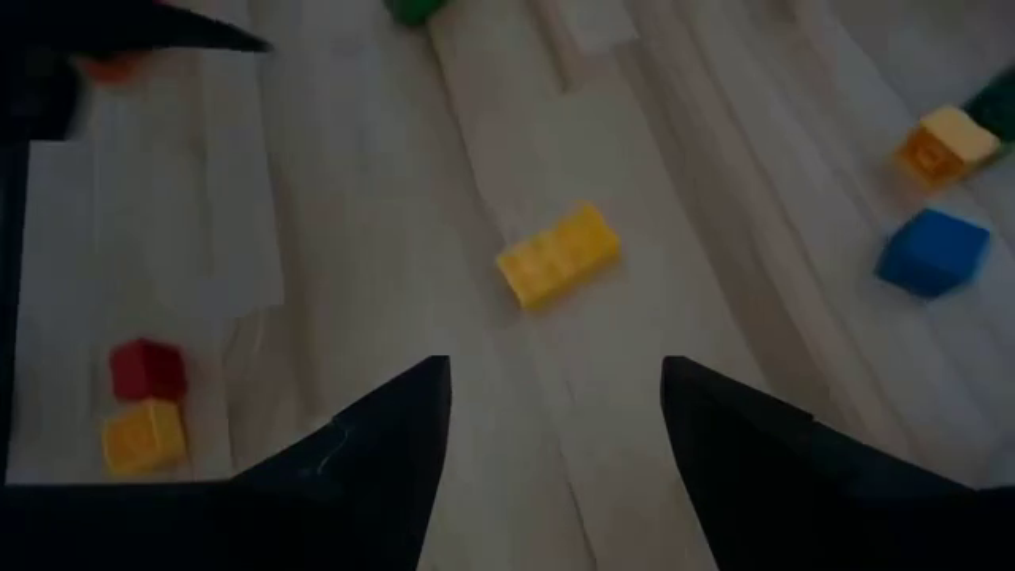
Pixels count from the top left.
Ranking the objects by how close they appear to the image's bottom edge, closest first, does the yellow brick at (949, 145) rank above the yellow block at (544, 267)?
No.
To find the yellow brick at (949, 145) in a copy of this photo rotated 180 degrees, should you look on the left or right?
Left.
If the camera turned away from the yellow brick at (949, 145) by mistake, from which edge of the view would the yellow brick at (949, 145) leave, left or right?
Right.
